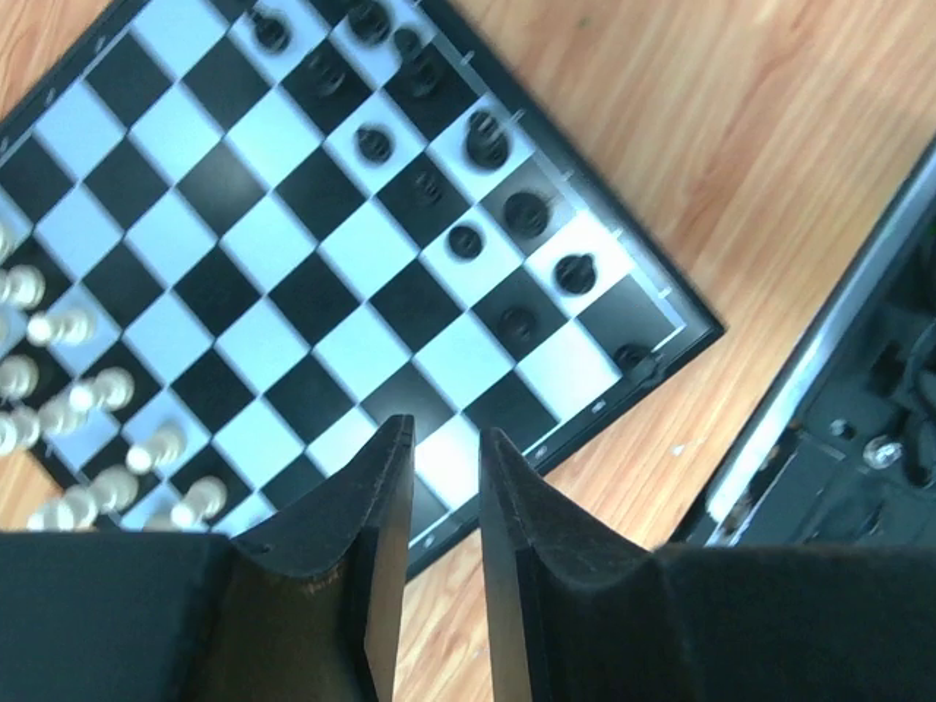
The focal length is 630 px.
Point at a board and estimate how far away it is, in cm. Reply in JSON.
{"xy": [300, 315], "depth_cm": 27.8}
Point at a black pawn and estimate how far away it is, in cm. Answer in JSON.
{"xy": [575, 266], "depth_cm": 26.2}
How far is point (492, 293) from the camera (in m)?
0.27
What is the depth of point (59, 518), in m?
0.25
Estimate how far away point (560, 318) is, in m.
0.27
